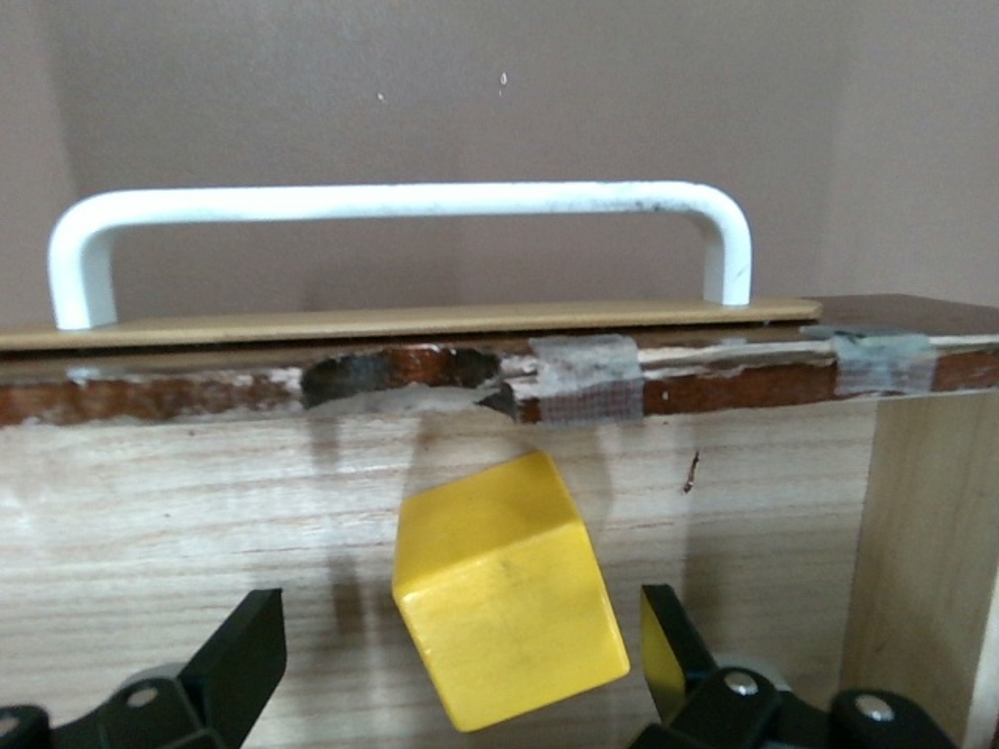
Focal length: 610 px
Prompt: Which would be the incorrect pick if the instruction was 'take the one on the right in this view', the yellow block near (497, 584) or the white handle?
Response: the white handle

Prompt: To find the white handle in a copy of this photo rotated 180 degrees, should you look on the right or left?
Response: right

